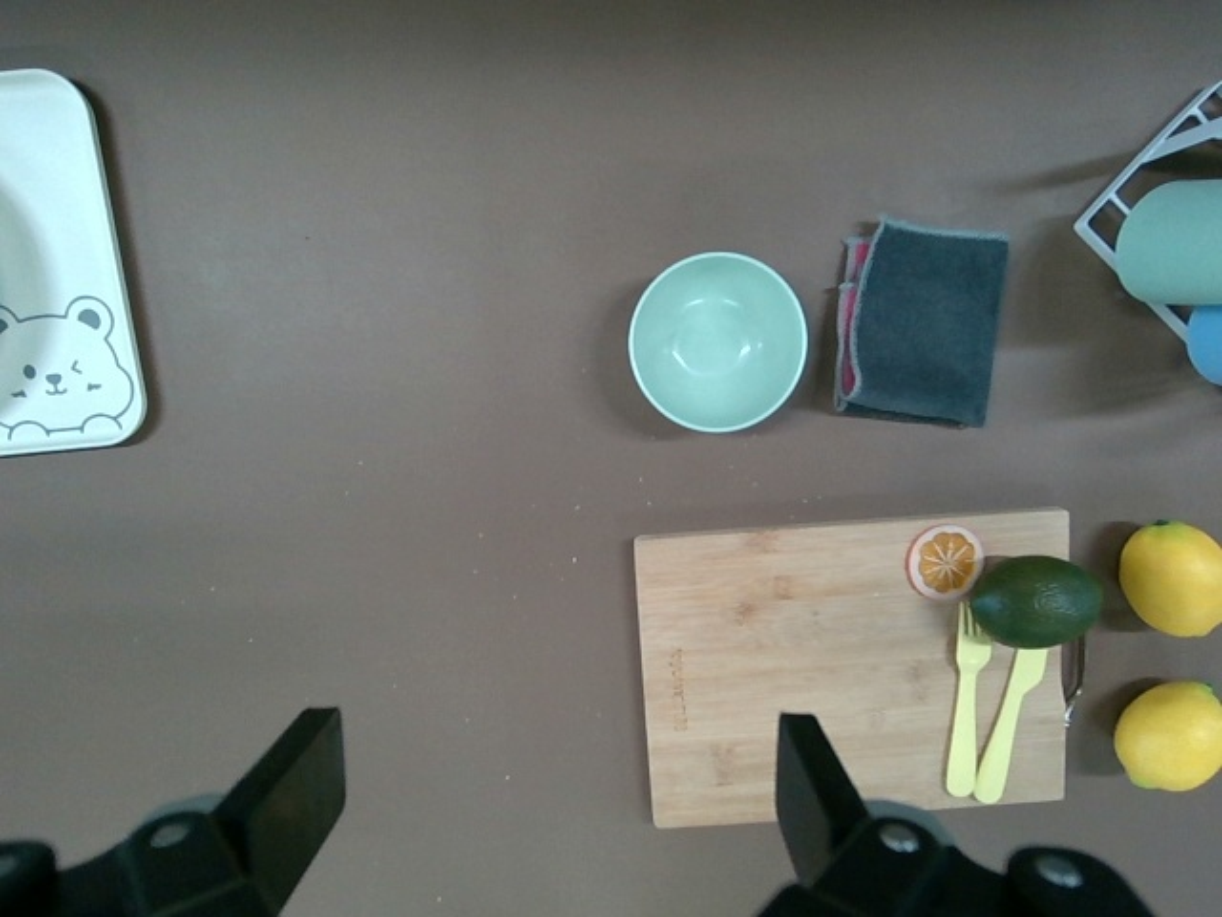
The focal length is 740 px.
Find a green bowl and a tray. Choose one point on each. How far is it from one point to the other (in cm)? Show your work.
Green bowl: pixel (718, 342), depth ≈ 53.5 cm
Tray: pixel (60, 266), depth ≈ 54.0 cm
Offset in the image plane ≈ 48.8 cm
Depth offset = 54.0 - 53.5 = 0.5 cm
Distance = √(offset in the image plane² + depth offset²) = √(48.8² + 0.5²) = 48.8 cm
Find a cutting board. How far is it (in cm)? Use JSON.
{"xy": [802, 671], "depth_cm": 56.8}
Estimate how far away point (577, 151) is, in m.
0.532
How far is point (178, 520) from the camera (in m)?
0.571
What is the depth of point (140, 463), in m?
0.565
